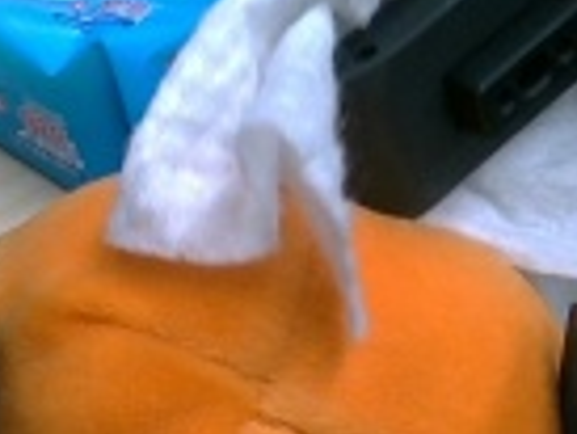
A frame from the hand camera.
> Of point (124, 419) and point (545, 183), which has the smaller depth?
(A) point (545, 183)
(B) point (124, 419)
B
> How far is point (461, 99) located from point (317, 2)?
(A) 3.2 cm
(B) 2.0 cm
B
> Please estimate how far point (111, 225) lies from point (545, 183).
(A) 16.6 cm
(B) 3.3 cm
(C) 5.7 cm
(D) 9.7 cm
C
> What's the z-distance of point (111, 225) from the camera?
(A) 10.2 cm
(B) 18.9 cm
A
